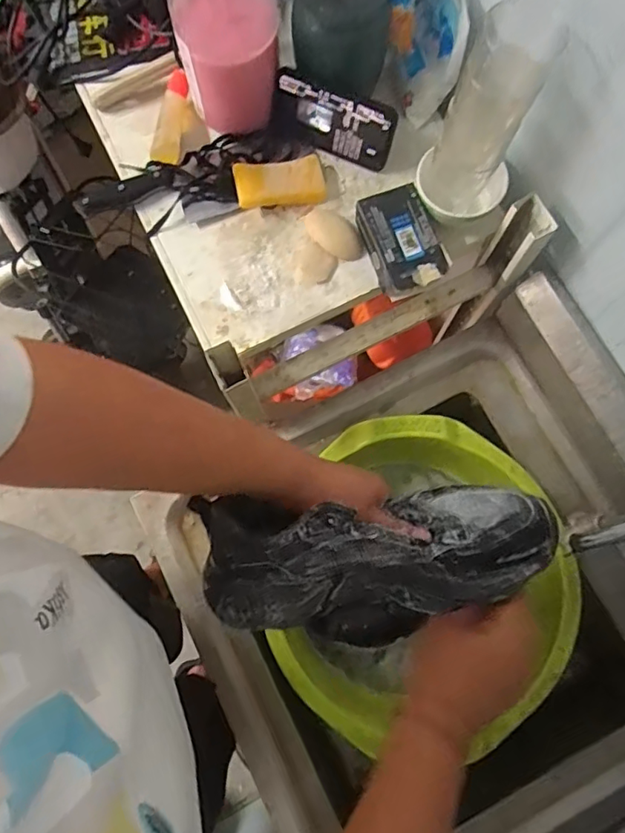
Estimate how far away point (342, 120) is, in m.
0.635
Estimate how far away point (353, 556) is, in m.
0.422
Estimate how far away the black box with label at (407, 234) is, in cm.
63.2
